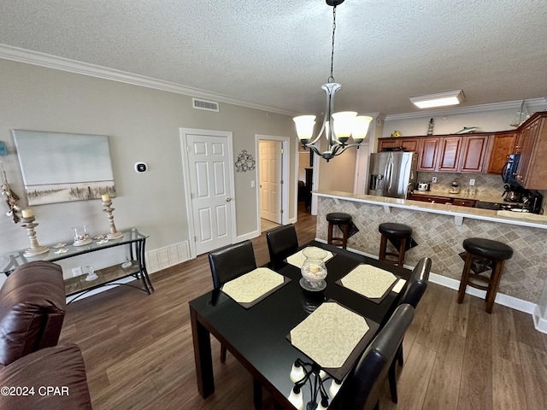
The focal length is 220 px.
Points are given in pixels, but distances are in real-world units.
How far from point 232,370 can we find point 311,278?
1.01m

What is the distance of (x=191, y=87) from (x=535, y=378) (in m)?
4.43

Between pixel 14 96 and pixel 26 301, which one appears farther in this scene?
pixel 14 96

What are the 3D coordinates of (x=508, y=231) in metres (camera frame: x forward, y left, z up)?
(2.31, -2.50, -0.29)

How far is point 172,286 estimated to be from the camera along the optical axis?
2.78 m

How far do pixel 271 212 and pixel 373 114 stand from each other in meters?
3.24

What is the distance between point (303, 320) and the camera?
3.94ft

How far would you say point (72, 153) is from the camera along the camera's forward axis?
7.56 feet

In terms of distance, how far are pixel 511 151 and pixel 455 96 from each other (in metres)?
1.70

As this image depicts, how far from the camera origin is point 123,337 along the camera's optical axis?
2.00m

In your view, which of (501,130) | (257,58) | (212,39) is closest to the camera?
(212,39)

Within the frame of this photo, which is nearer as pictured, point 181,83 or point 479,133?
point 181,83

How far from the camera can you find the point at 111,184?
258 cm

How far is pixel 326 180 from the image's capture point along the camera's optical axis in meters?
5.54

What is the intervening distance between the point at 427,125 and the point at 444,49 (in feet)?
11.1

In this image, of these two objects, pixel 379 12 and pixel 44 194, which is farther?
pixel 44 194

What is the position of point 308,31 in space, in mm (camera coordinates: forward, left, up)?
(1720, -274, 1376)

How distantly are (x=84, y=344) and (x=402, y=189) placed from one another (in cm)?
554

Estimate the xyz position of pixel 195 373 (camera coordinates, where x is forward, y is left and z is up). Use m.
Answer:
(1.66, 0.60, -1.29)

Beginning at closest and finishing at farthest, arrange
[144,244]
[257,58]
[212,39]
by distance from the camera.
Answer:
[212,39]
[257,58]
[144,244]

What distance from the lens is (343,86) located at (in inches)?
120

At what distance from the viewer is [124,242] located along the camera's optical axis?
2.43 metres

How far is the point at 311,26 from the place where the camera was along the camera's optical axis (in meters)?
1.67
